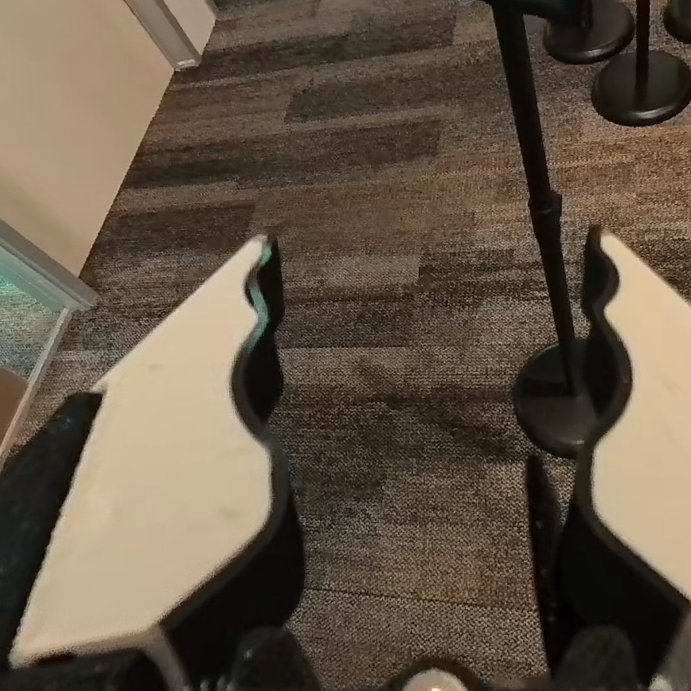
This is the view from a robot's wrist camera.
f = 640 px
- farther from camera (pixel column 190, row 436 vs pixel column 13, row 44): pixel column 13, row 44
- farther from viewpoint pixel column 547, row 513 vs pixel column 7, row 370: pixel column 7, row 370
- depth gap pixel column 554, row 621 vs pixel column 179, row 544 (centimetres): 68.7
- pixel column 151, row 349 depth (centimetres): 10.4
